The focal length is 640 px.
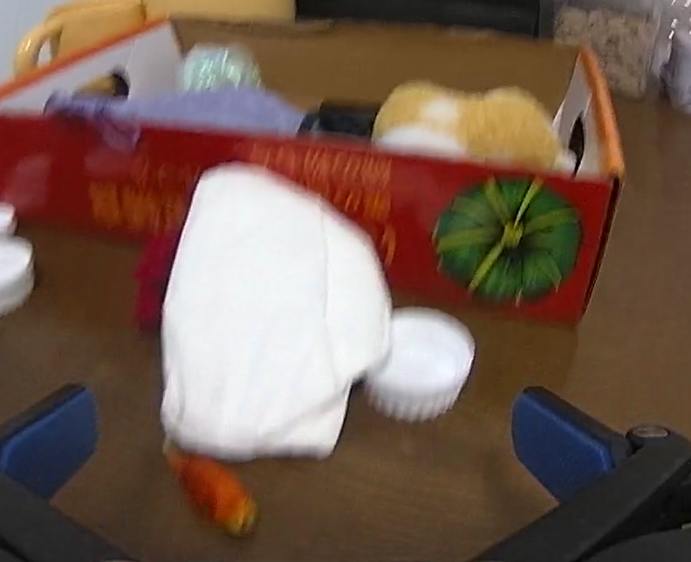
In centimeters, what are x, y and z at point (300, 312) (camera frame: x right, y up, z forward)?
(-1.5, -1.1, 22.2)

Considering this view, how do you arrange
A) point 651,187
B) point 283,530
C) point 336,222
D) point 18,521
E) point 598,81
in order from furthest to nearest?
point 651,187, point 598,81, point 336,222, point 283,530, point 18,521

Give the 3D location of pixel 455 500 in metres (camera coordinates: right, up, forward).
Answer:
(0.035, -0.070, 0.193)

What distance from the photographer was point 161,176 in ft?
0.915

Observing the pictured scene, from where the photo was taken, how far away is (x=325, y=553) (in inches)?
6.94

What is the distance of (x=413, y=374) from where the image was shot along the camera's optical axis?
0.718 ft

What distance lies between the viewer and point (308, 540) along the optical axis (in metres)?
0.180

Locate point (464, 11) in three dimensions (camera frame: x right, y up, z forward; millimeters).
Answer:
(118, 256, 569)

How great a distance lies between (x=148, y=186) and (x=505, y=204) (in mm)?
160

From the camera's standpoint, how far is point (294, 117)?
0.344 meters

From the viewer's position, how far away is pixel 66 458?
111 mm

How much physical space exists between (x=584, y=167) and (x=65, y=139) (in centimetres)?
25.1

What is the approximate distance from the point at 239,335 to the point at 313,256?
40 millimetres

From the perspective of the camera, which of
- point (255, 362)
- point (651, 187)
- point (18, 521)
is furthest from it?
point (651, 187)

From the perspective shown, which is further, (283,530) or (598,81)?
(598,81)

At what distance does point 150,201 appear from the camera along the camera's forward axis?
0.290 m

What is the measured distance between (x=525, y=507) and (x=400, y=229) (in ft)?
0.398

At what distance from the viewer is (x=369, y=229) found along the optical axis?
26.4 centimetres

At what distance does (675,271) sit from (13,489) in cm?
31.5

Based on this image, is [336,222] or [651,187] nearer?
[336,222]

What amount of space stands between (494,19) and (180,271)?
1.510ft

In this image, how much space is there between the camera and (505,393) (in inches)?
9.15

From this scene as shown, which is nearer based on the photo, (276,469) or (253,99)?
(276,469)
